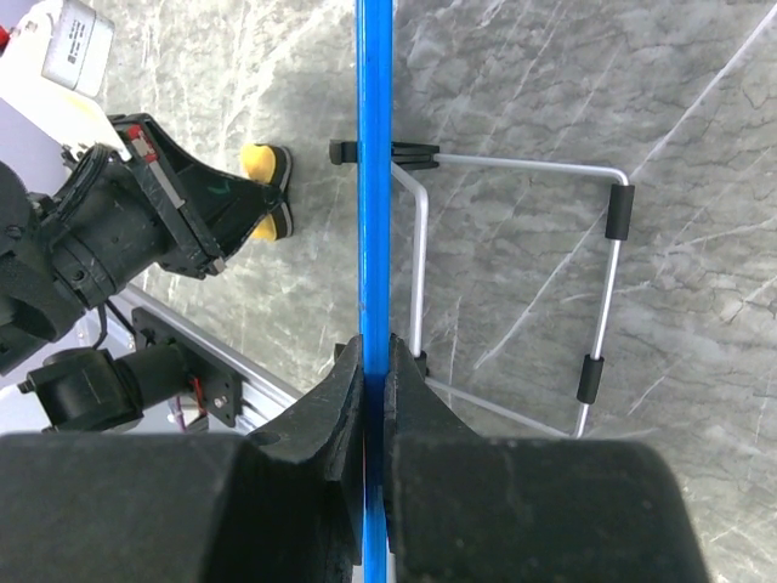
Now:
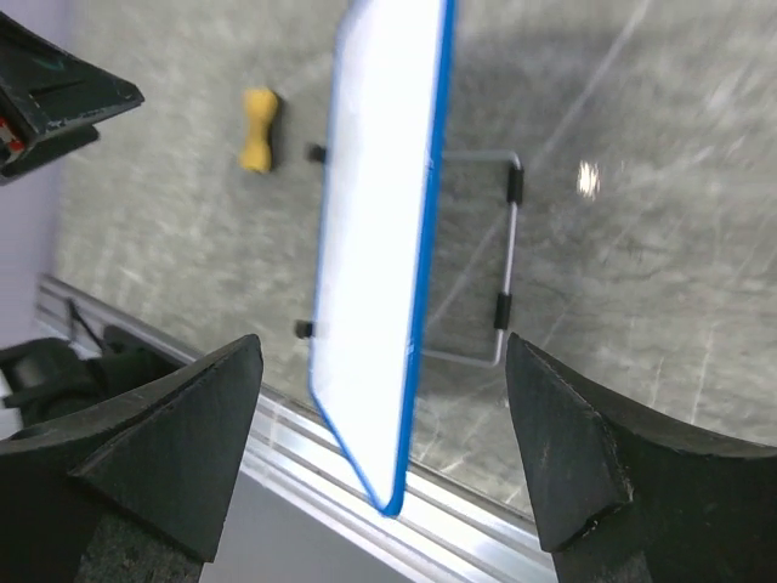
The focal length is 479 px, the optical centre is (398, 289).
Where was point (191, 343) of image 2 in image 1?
[220, 337]
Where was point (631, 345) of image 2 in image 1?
[759, 430]
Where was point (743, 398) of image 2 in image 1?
out of view
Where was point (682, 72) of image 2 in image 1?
out of view
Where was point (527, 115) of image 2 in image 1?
[627, 100]
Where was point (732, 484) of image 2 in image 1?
on the gripper
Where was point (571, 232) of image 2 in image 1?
[683, 275]
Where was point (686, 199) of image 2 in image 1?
out of view
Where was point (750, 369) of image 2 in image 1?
out of view
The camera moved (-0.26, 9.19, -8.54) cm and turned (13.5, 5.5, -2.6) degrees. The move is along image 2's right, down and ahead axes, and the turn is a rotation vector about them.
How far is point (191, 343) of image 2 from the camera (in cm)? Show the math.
Same point in image 1: (220, 337)
Lens distortion: small
Without the rotation = (220, 337) rotated by (-13.5, -5.5, 2.6) degrees = (149, 451)
Parallax in y = 451 - 343 = 108 px
Pixels from centre = 451 - 289 = 162 px
Depth = (focal length · move down - pixels from centre · move ahead) / parallax = (479 · 9.19 - 162 · (-8.54)) / 108 = (4402.01 - (-1383.48)) / 108 = 5785.49 / 108 = 53.6 cm
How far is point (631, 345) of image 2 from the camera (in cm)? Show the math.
Same point in image 1: (759, 430)
Lens distortion: small
Without the rotation = (759, 430) rotated by (-13.5, -5.5, 2.6) degrees = (715, 566)
Parallax in y = 566 - 345 = 221 px
Pixels from centre = 566 - 289 = 277 px
Depth = (focal length · move down - pixels from centre · move ahead) / parallax = (479 · 9.19 - 277 · (-8.54)) / 221 = (4402.01 - (-2365.58)) / 221 = 6767.59 / 221 = 30.6 cm
